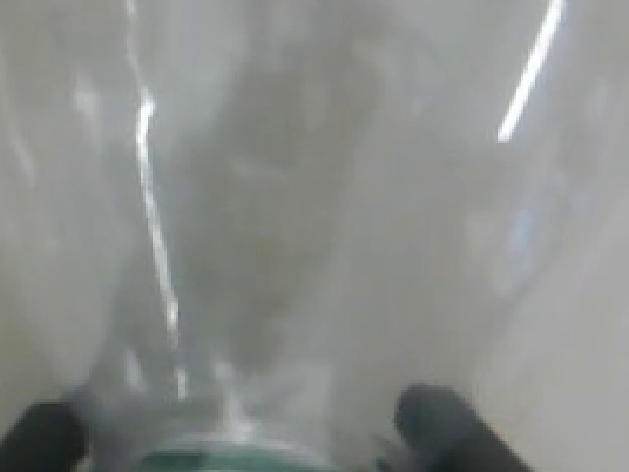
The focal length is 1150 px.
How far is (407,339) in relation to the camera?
0.437 feet

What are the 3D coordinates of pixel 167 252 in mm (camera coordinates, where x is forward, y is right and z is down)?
(125, -16, 2)

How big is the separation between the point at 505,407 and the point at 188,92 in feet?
0.171

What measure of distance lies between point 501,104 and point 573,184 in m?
0.013

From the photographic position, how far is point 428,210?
13.1cm

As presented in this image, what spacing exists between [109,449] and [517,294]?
5.1 centimetres

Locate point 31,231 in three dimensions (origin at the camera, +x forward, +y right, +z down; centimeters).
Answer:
(12.3, -3.1, -0.1)

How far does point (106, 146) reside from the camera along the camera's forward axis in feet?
0.404

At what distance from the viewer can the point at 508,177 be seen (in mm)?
132

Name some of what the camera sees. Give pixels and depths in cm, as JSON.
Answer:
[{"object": "bottle", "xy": [261, 118], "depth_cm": 12.5}]

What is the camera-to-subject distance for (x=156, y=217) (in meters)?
0.125

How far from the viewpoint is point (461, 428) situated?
114 mm

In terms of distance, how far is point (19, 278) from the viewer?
12.3 centimetres

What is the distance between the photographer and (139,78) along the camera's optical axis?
0.122 meters

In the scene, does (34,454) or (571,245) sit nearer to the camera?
(34,454)

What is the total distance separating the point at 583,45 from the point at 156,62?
47 mm
